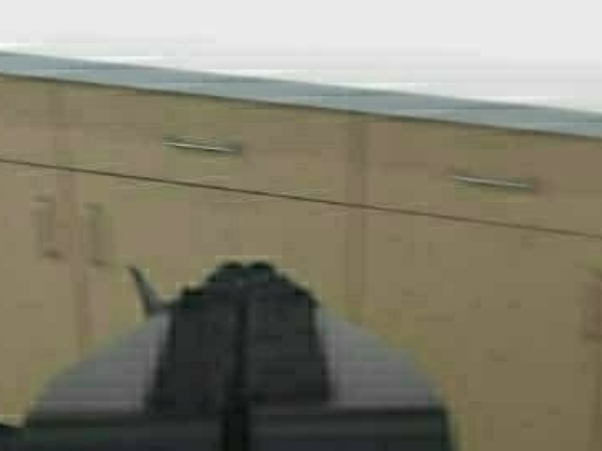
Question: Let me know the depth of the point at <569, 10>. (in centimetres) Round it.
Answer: 157 cm

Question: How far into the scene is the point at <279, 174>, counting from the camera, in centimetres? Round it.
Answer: 141 cm

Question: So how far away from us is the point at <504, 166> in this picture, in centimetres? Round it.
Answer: 134 cm

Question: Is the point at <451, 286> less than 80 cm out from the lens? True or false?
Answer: false

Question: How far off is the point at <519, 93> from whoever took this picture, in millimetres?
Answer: 1321 mm

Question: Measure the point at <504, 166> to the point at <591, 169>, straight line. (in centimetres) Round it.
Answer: 10 cm

